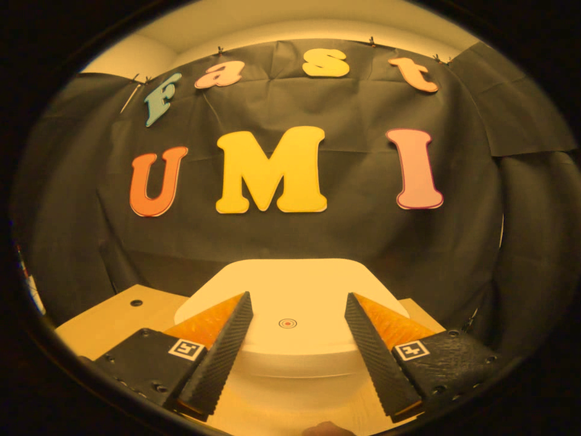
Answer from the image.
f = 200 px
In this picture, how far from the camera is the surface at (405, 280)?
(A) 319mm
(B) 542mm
B
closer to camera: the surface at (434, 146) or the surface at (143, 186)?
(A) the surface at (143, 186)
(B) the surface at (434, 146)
B
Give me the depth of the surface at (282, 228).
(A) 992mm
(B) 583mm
B
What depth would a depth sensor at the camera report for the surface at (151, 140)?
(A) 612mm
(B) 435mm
A
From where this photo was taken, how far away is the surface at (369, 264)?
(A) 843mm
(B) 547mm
B
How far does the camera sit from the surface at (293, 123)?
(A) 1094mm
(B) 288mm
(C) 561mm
C
